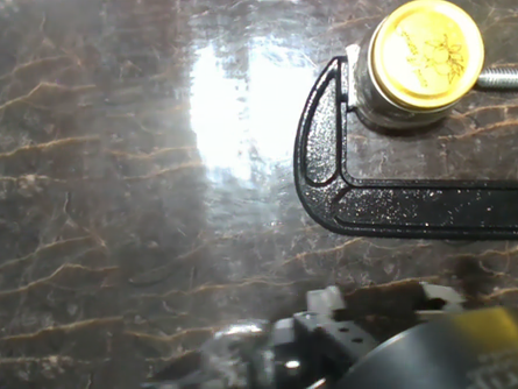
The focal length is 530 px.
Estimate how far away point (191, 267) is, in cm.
42.8
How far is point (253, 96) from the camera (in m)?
0.430
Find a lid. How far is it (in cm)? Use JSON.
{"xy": [427, 44], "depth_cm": 33.8}
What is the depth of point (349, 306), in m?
0.427
